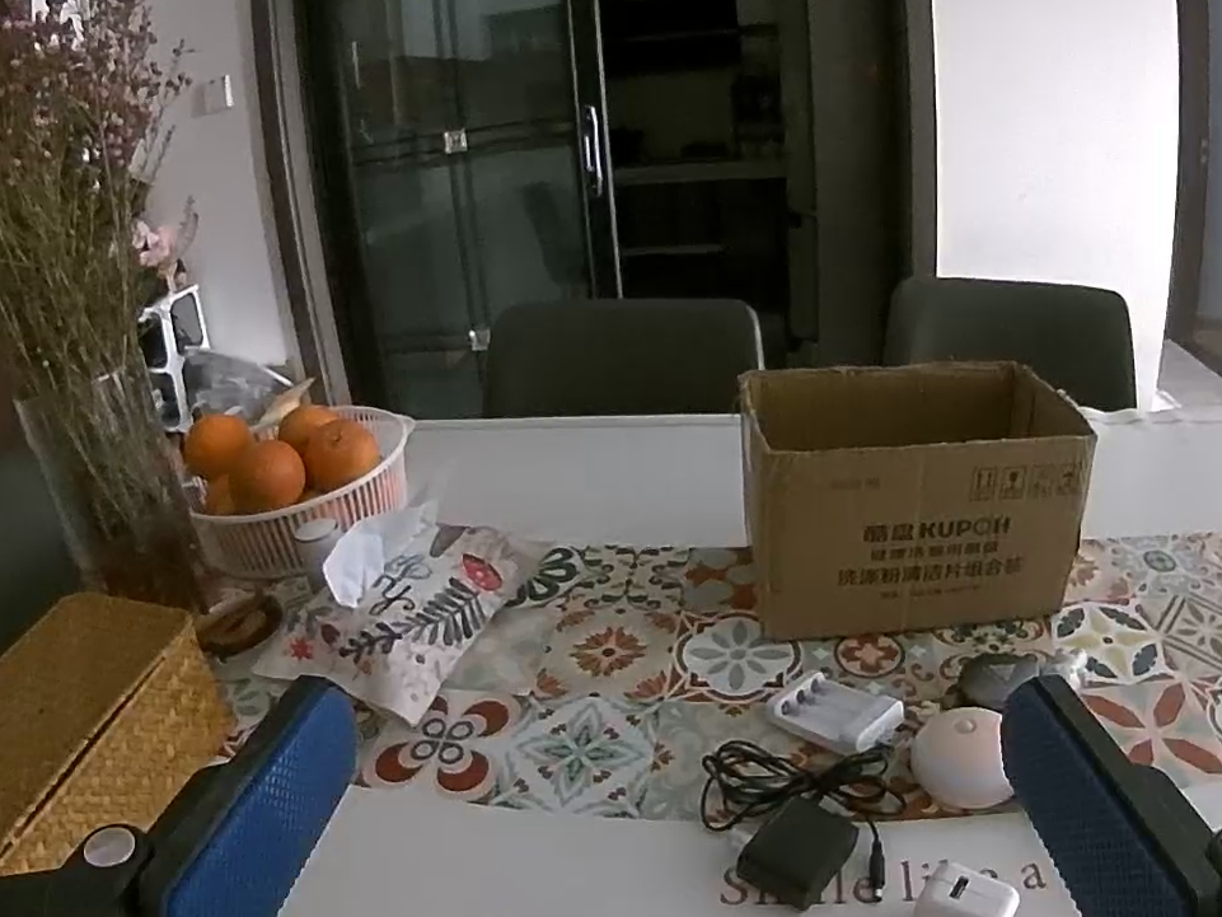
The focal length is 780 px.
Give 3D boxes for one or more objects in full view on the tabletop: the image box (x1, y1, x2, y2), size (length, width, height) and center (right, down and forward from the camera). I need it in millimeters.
black power adapter: [735, 799, 857, 911], [50, 43, 30], [92, 207, 353] mm

